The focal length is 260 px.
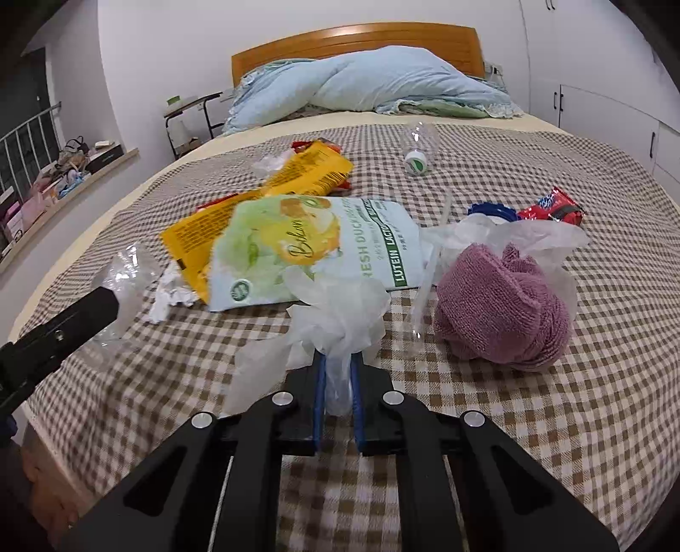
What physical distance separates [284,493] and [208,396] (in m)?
0.069

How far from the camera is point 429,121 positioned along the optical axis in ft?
2.137

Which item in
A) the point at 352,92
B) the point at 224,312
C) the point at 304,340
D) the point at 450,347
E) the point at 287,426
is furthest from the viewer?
the point at 352,92

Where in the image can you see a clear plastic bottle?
(419, 147)

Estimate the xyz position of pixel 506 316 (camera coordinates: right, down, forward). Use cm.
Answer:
(6.6, 1.4, 8.8)

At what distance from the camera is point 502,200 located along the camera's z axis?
0.246 metres

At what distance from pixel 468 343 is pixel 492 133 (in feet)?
1.943

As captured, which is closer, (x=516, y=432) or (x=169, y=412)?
(x=516, y=432)

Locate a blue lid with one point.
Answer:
(489, 210)

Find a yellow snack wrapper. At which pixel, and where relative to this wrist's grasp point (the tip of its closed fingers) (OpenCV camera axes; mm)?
[309, 172], offset (-33, -154, 133)

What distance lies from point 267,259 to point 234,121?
1366mm

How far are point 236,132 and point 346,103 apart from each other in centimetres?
60.3

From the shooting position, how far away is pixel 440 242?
0.566 feet

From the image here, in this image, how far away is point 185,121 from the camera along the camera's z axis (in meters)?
1.408

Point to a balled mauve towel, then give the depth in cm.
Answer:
(502,310), 8.9 cm

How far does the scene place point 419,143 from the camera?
1.065 ft

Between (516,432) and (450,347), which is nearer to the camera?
(516,432)

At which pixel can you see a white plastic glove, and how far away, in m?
(336, 314), 0.100 m

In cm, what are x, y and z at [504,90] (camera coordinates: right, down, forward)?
(106.1, -122.7, 108.1)

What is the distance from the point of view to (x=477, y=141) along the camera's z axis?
43.1cm

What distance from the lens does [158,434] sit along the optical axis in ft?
0.336

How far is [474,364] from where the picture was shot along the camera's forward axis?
0.120 metres

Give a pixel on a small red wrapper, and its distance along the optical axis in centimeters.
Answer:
(553, 208), 19.6 centimeters
